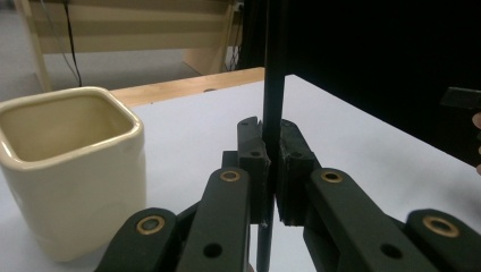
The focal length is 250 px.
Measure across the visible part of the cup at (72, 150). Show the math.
Actual size ≈ 12.9 cm
Endpoints: (62, 91), (90, 251)
Size in pixels = sqrt((90 - 62)^2 + (251 - 91)^2) = 162 px
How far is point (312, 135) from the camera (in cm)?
42.4
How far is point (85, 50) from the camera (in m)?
1.35
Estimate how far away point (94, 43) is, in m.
1.36
